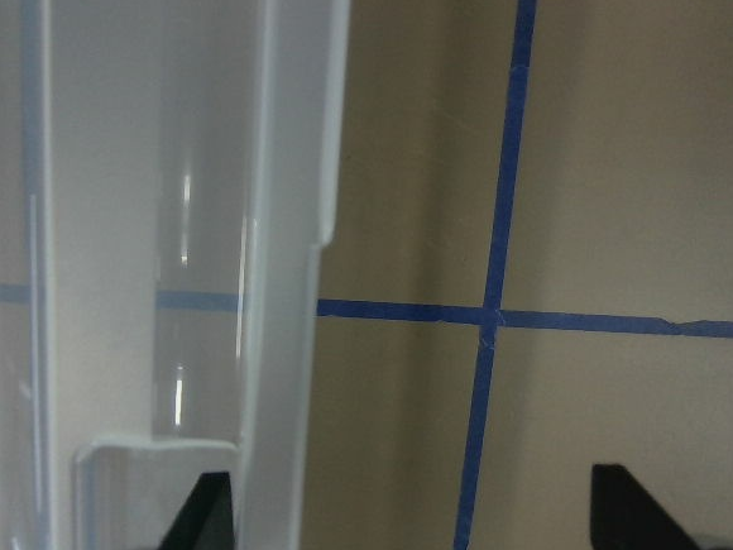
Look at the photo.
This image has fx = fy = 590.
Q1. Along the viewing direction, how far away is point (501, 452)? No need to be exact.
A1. About 0.35m

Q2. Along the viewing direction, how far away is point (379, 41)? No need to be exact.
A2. About 0.30m

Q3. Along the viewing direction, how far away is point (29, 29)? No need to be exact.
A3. About 0.29m

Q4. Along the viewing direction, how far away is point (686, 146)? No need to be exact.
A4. About 0.32m

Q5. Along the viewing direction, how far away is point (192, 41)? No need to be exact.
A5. About 0.29m

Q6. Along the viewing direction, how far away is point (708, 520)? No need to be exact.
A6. About 0.37m

